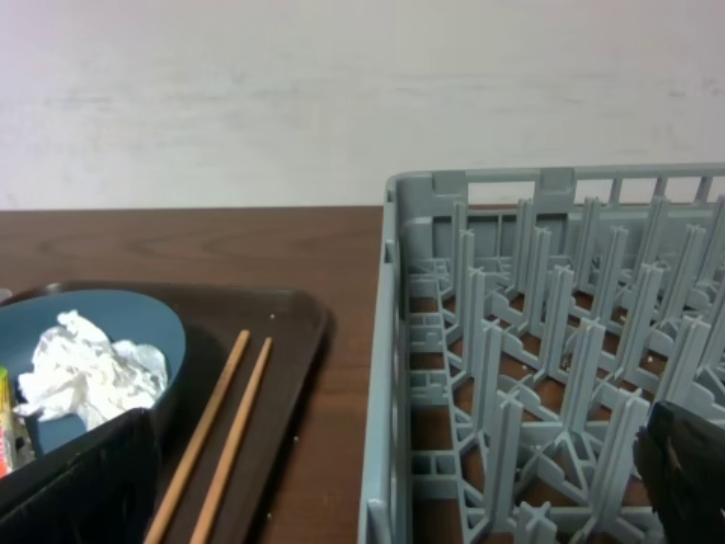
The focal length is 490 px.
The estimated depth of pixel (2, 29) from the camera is 57.1 centimetres.
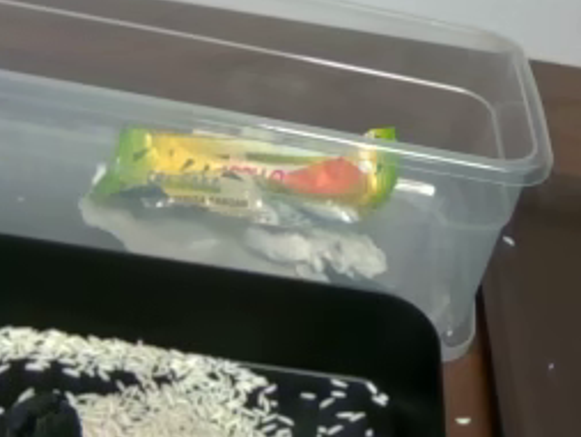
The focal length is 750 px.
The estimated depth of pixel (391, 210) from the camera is 30.0 centimetres.
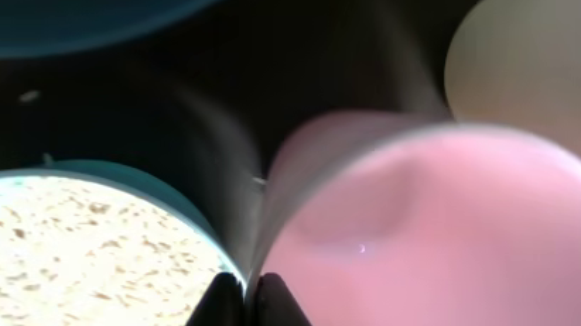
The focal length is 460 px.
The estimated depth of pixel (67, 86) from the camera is 14.6 centimetres.
